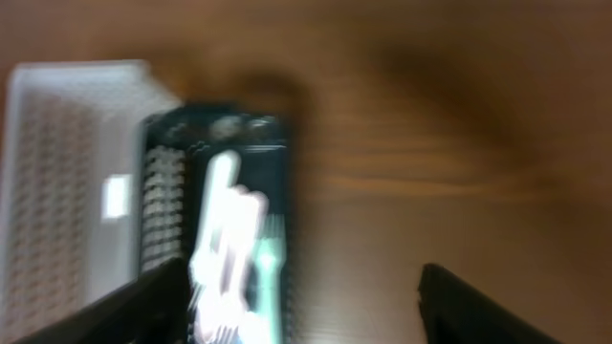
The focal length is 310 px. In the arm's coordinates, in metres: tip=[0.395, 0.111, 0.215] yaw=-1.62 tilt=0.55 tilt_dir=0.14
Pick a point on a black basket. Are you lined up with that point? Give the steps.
Black basket: pixel (184, 137)
Spot straight below the gripper: (329, 228)
Error right in the picture ≈ -0.136 m
Error up in the picture ≈ 0.087 m
Picture right, in the arm's axes = (cos(yaw), sin(yaw)) = (cos(-1.62), sin(-1.62)) = (-0.049, -0.999)
Picture up, in the arm's axes = (-sin(yaw), cos(yaw)) = (0.999, -0.049)
Move = error right × picture right + error up × picture up = -0.136 × (-0.049, -0.999) + 0.087 × (0.999, -0.049) = (0.094, 0.132) m
Goal = tip + move = (0.395, 0.111) + (0.094, 0.132) = (0.489, 0.243) m
Distance to move = √(0.094² + 0.132²) = 0.162 m
Lined up (within 0.02 m)? 0.162 ≥ 0.02, so no
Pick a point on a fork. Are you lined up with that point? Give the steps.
Fork: pixel (271, 254)
Spot straight below the gripper: (329, 228)
Error right in the picture ≈ -0.060 m
Error up in the picture ≈ -0.028 m
Picture right, in the arm's axes = (cos(yaw), sin(yaw)) = (cos(-1.62), sin(-1.62)) = (-0.049, -0.999)
Picture up, in the arm's axes = (-sin(yaw), cos(yaw)) = (0.999, -0.049)
Move = error right × picture right + error up × picture up = -0.060 × (-0.049, -0.999) + (-0.028) × (0.999, -0.049) = (-0.025, 0.061) m
Goal = tip + move = (0.395, 0.111) + (-0.025, 0.061) = (0.370, 0.172) m
Distance to move = √((-0.025)² + 0.061²) = 0.066 m
Lined up (within 0.02 m)? 0.066 ≥ 0.02, so no
